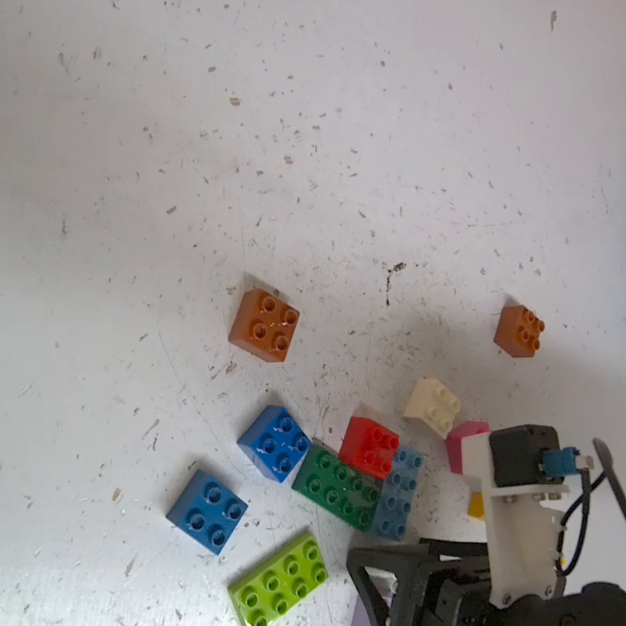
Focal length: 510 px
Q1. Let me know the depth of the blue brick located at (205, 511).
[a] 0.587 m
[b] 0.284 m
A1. b

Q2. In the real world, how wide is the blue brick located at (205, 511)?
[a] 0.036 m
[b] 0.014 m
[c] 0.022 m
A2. a

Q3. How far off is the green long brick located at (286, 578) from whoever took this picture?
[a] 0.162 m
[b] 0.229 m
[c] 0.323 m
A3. c

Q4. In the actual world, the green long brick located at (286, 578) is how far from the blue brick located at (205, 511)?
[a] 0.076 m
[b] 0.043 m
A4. a

